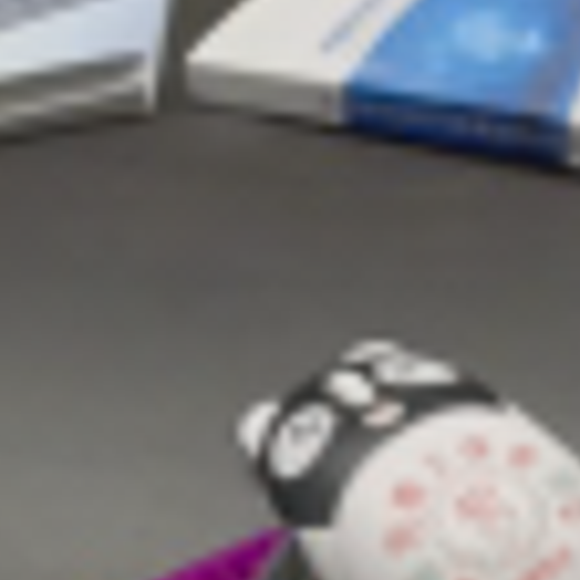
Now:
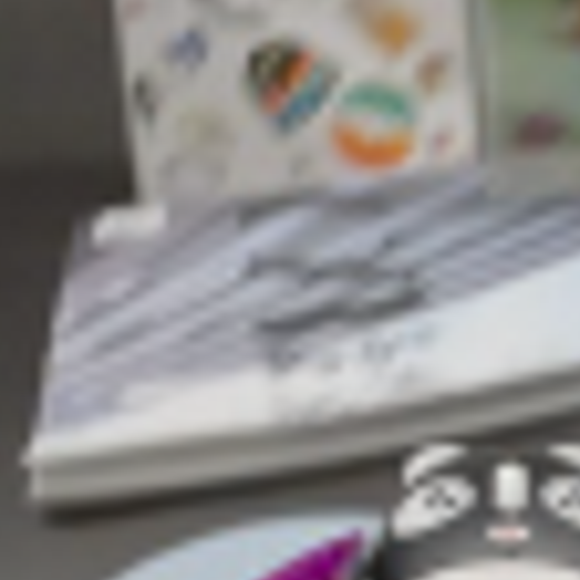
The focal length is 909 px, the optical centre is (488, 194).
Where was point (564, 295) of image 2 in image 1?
[53, 31]
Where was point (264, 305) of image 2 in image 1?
out of view
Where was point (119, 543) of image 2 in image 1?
out of view
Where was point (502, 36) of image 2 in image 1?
out of view
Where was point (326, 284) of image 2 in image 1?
out of view
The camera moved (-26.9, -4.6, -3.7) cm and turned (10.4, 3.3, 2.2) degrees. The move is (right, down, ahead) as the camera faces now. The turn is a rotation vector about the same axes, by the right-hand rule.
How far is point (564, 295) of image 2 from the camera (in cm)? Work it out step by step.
Same point in image 1: (53, 31)
Lens distortion: too large to triangulate
Estimated depth ≈ 42.8 cm
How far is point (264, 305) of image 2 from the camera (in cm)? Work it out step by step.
Same point in image 1: out of view, so can't triangulate
Estimated depth ≈ 42.6 cm
